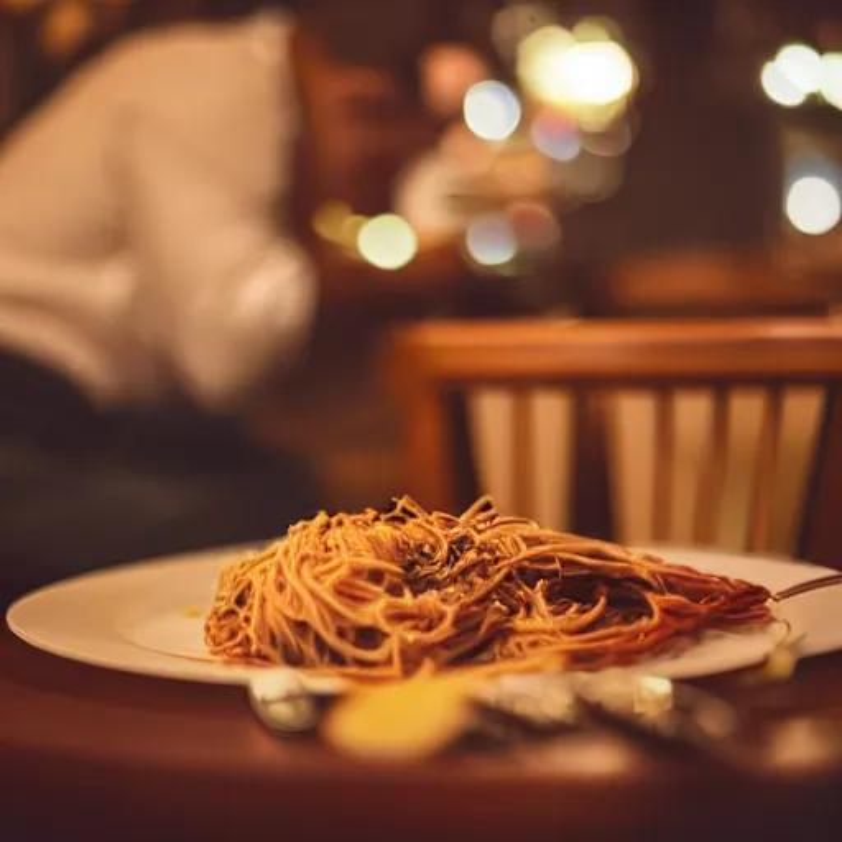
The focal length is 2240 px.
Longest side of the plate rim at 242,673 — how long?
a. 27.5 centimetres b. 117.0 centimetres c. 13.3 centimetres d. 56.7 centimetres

a. 27.5 centimetres

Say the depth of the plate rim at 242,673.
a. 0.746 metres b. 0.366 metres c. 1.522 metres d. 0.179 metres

a. 0.746 metres

